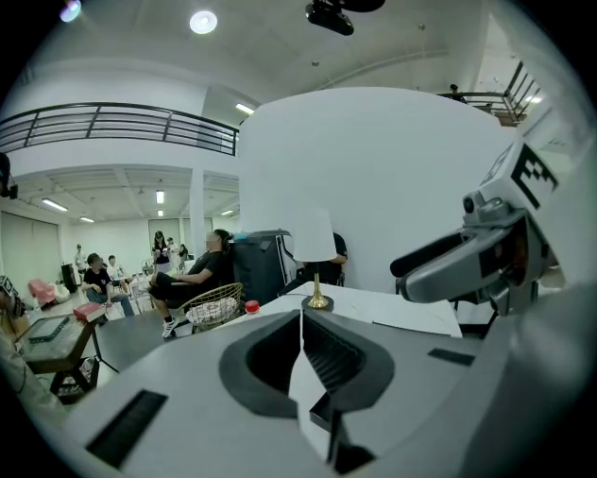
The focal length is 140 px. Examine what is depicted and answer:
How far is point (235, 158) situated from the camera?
2708mm

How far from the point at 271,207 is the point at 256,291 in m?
1.311

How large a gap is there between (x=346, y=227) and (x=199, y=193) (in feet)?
8.207

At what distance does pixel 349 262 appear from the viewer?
58.24 inches

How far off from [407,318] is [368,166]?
136.8 centimetres

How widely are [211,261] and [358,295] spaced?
54.58 inches

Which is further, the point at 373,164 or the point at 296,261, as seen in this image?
the point at 296,261

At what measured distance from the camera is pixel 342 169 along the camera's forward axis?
1.422 meters

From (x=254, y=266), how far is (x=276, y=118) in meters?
2.391

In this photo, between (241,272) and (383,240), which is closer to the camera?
(383,240)

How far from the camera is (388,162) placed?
1.123m

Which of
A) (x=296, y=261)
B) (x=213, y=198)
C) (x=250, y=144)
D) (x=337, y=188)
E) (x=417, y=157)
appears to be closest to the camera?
(x=417, y=157)

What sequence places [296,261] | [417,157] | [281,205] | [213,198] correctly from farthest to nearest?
[213,198], [281,205], [296,261], [417,157]

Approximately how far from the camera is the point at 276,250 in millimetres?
1458

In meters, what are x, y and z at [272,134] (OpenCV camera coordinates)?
(-0.435, -1.743, 2.045)

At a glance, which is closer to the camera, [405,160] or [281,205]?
[405,160]

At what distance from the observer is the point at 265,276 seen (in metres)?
1.354

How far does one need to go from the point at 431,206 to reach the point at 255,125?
10.316ft

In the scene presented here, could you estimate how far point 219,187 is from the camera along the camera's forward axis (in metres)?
3.366

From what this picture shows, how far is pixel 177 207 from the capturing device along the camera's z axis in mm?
4562

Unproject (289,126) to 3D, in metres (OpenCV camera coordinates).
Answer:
(-0.137, -1.697, 1.807)

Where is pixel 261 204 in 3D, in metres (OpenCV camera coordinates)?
(-0.629, -0.583, 2.321)

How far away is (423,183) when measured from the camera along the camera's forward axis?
962 mm
